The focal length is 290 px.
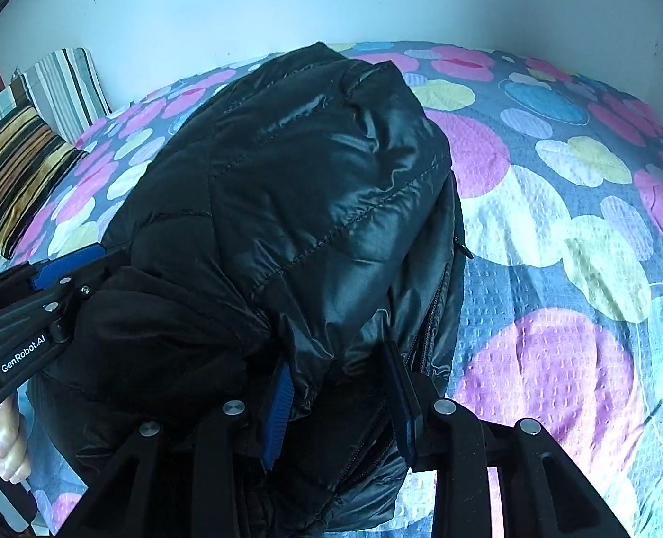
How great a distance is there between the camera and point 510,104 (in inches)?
12.00

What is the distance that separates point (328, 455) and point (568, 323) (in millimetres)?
156

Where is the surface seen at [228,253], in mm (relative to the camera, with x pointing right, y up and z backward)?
(-38, 6, -104)

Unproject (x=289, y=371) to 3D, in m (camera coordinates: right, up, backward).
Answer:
(-0.015, -0.036, -0.098)

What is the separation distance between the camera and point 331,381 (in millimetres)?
111

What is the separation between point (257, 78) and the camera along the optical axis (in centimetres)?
13.9

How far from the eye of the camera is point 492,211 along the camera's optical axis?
19.9 cm

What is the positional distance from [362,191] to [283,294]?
4.7 cm

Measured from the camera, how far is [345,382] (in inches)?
4.42

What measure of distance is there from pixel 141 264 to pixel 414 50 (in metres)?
0.648

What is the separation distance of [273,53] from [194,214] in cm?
77.9

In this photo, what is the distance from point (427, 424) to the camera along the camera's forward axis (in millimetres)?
68

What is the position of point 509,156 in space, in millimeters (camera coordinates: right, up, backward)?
(179, 117, -238)

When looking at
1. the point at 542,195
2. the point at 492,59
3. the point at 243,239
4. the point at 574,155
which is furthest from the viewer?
the point at 492,59

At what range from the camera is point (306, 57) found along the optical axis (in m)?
0.142

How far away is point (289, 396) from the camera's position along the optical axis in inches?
3.68

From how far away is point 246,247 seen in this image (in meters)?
0.103

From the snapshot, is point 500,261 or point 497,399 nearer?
point 497,399

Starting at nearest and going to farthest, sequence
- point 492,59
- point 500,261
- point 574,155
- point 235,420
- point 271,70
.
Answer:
point 235,420
point 271,70
point 500,261
point 574,155
point 492,59

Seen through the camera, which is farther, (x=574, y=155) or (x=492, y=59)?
(x=492, y=59)

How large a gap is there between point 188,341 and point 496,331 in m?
0.152

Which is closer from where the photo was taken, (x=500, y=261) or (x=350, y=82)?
(x=350, y=82)

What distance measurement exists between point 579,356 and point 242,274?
0.183m
